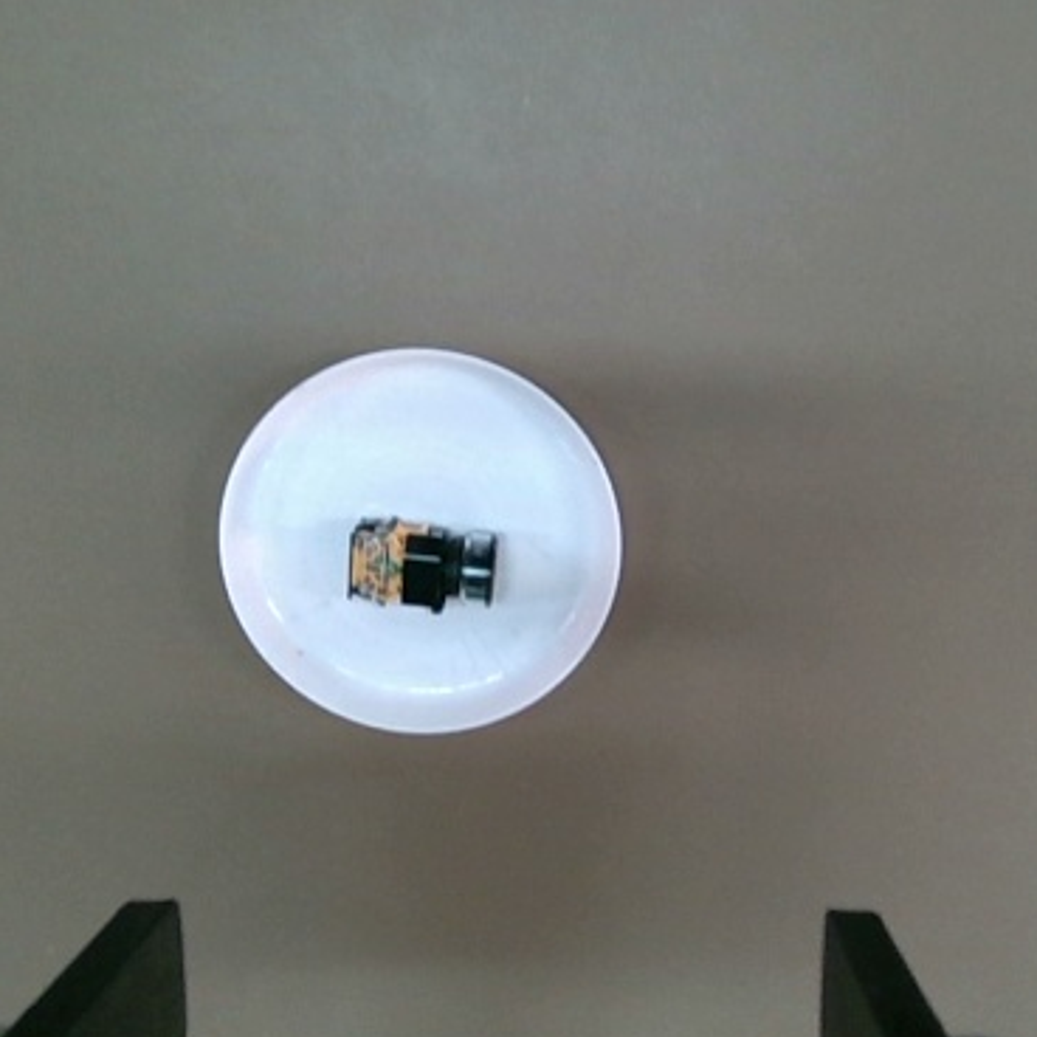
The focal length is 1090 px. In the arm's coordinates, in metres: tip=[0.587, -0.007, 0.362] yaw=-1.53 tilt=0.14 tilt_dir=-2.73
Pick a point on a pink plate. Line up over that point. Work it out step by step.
Pink plate: at (522, 466)
Where the gripper would land: (513, 480)
Gap right in the image ≈ 0.004 m
Gap up in the image ≈ 0.007 m
Image right, in the arm's axes = (cos(yaw), sin(yaw)) = (cos(-1.53), sin(-1.53)) = (0.041, -0.999)
Image up, in the arm's axes = (-sin(yaw), cos(yaw)) = (0.999, 0.041)
Move = gap right * image right + gap up * image up = 0.004 * (0.041, -0.999) + 0.007 * (0.999, 0.041) = (0.007, -0.004) m
Goal = tip + move = (0.587, -0.007) + (0.007, -0.004) = (0.594, -0.011) m
Distance to move = sqrt(0.007^2 + (-0.004)^2) = 0.008 m
Lined up before moving (within 0.02 m)? 0.008 < 0.02, so yes
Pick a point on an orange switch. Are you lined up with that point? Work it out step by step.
Orange switch: at (415, 564)
Where the gripper would land: (513, 480)
Gap right in the image ≈ -0.045 m
Gap up in the image ≈ -0.032 m
Image right, in the arm's axes = (cos(yaw), sin(yaw)) = (cos(-1.53), sin(-1.53)) = (0.041, -0.999)
Image up, in the arm's axes = (-sin(yaw), cos(yaw)) = (0.999, 0.041)
Move = gap right * image right + gap up * image up = -0.045 * (0.041, -0.999) + (-0.032) * (0.999, 0.041) = (-0.034, 0.044) m
Goal = tip + move = (0.587, -0.007) + (-0.034, 0.044) = (0.553, 0.037) m
Distance to move = sqrt((-0.034)^2 + 0.044^2) = 0.056 m
Lined up (within 0.02 m)? 0.056 >= 0.02, so no
